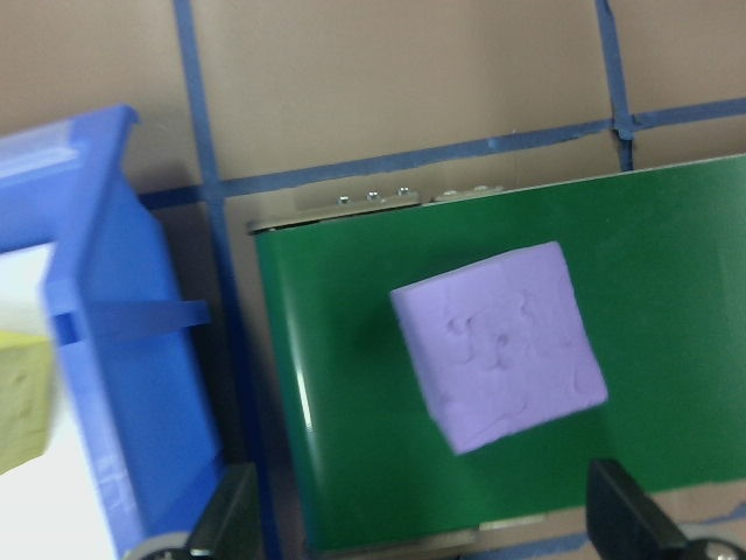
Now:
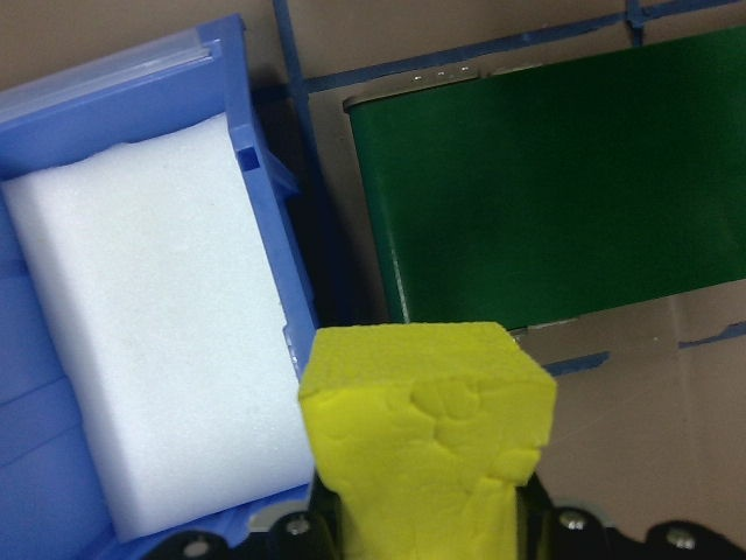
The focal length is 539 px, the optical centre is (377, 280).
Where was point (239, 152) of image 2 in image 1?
[55, 317]
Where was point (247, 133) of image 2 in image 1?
[66, 292]
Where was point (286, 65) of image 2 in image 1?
[199, 163]
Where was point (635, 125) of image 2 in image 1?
[621, 271]
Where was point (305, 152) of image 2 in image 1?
[217, 268]
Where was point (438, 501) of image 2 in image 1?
out of view
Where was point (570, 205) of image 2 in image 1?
hidden
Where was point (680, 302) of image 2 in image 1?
hidden
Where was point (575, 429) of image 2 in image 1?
out of view
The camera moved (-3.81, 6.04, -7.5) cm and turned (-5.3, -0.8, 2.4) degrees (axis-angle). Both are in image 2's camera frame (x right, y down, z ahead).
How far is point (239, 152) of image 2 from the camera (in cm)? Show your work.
In image 1: (55, 317)
Lens distortion: small
Corrected for the turn = (55, 317) rotated by (5.3, 0.8, -2.4) degrees = (67, 280)
Parallax in x = 67 - 239 = -172 px
Pixels from centre = 67 - 377 = -310 px
Depth = (focal length * move right - pixels from centre * move ahead) / parallax = (539 * (-3.81) - (-310) * (-7.5)) / (-172) = (-2053.59 - 2325) / (-172) = -4378.59 / (-172) = 25.5 cm
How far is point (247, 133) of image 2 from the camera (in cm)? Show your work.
In image 1: (66, 292)
Lens distortion: small
Corrected for the turn = (66, 292) rotated by (5.3, 0.8, -2.4) degrees = (75, 255)
Parallax in x = 75 - 247 = -172 px
Pixels from centre = 75 - 377 = -302 px
Depth = (focal length * move right - pixels from centre * move ahead) / parallax = (539 * (-3.81) - (-302) * (-7.5)) / (-172) = (-2053.59 - 2265) / (-172) = -4318.59 / (-172) = 25.1 cm
